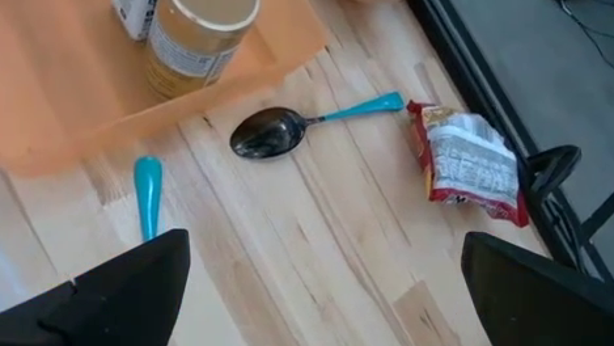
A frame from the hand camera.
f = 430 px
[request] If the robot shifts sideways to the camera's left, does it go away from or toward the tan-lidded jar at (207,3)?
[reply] toward
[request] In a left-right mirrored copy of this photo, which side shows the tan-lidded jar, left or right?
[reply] right
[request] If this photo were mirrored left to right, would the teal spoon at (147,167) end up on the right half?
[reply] yes
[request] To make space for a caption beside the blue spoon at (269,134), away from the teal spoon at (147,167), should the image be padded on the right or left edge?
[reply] right
